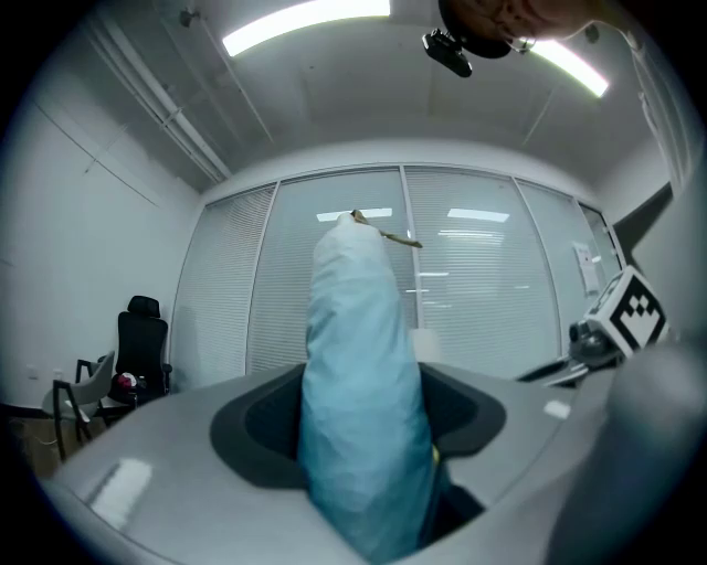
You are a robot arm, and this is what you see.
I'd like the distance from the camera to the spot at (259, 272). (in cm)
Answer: 111.2
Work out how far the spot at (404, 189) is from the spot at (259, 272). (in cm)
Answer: 124.7
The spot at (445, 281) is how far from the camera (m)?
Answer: 0.925
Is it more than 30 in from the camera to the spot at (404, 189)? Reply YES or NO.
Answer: YES.
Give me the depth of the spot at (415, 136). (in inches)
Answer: 52.5
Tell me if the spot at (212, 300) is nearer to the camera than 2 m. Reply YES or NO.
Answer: YES.
